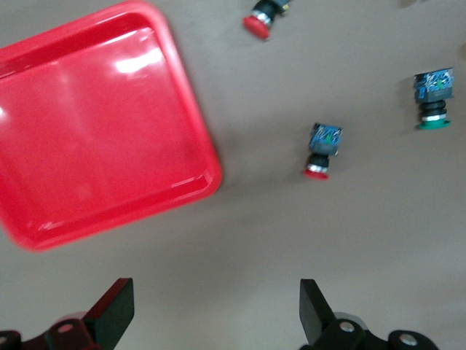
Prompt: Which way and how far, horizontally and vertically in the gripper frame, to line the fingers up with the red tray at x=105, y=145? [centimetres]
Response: left by 17.8 centimetres; up by 8.8 centimetres

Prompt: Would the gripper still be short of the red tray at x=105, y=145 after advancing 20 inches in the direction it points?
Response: no

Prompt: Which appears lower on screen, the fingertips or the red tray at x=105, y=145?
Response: the fingertips

